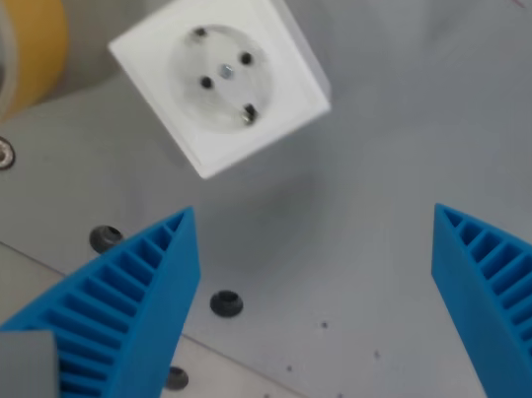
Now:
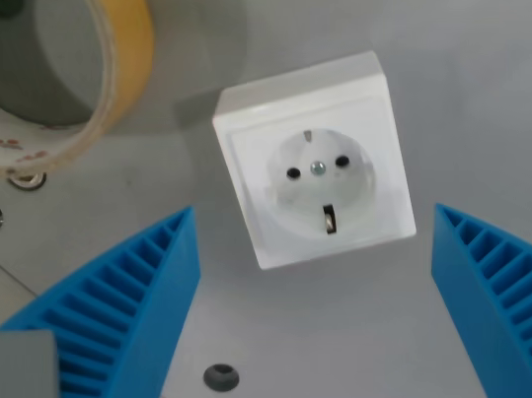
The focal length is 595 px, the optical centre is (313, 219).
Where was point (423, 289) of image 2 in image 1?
[383, 171]
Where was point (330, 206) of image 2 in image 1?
[249, 105]
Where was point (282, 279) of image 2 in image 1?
[249, 196]
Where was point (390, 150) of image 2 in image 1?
[276, 30]
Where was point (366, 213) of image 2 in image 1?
[274, 97]
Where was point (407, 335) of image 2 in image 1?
[382, 221]
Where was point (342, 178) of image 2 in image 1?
[251, 76]
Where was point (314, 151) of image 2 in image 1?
[215, 54]
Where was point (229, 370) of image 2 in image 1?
[231, 295]
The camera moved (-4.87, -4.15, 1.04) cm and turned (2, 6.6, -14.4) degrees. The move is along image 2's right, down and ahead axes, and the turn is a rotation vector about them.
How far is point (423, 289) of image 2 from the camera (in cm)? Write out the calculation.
Match in image 1: (383, 171)
Lens distortion: small
With the camera's turn undone = (383, 171) rotated by (-2, -6.6, 14.4) degrees = (322, 202)
Disparity in x = 322 - 423 = -101 px
Pixels from centre = 322 - 313 = 9 px
Depth = (focal length * move right - pixels from centre * move ahead) / disparity = (595 * (-4.87) - 9 * 1.04) / (-101) = (-2897.65 - 9.36) / (-101) = -2907.01 / (-101) = 28.8 cm
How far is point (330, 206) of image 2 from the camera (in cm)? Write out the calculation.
Match in image 1: (249, 105)
Lens distortion: small
With the camera's turn undone = (249, 105) rotated by (-2, -6.6, 14.4) degrees = (208, 103)
Disparity in x = 208 - 330 = -122 px
Pixels from centre = 208 - 313 = -105 px
Depth = (focal length * move right - pixels from centre * move ahead) / disparity = (595 * (-4.87) - (-105) * 1.04) / (-122) = (-2897.65 - (-109.2)) / (-122) = -2788.45 / (-122) = 22.9 cm
